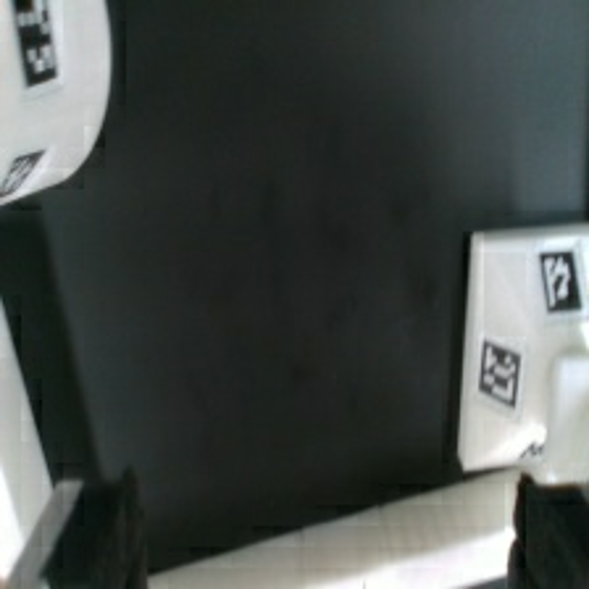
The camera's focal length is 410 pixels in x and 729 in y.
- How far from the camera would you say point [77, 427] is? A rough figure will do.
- About 252 mm.
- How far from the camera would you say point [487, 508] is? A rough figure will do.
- About 254 mm.
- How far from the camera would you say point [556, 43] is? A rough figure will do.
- About 219 mm.
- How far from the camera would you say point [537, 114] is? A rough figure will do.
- About 226 mm.
